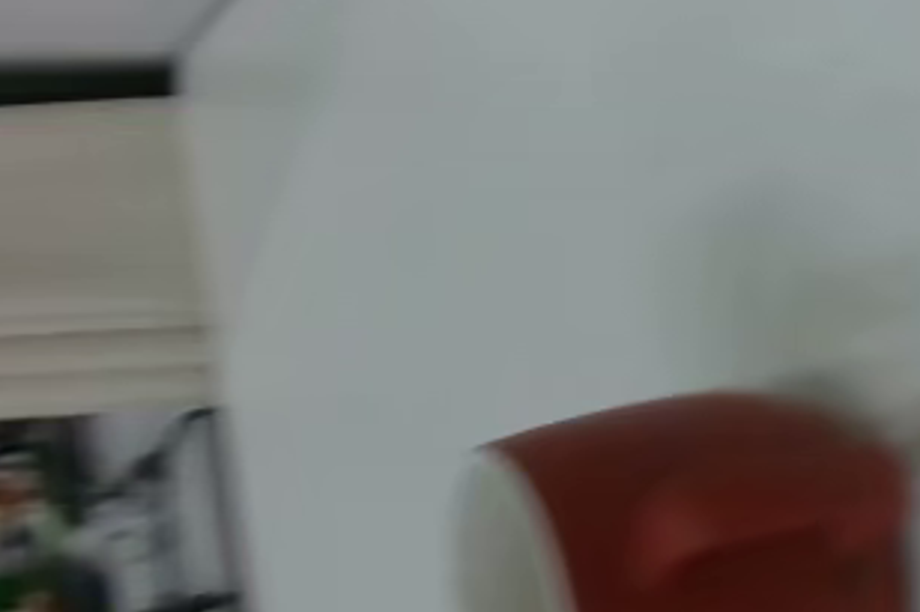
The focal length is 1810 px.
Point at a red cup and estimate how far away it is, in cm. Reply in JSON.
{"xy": [682, 598], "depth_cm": 37.4}
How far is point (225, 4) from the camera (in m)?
0.89
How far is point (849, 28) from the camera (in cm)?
41.1
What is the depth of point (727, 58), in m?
0.46
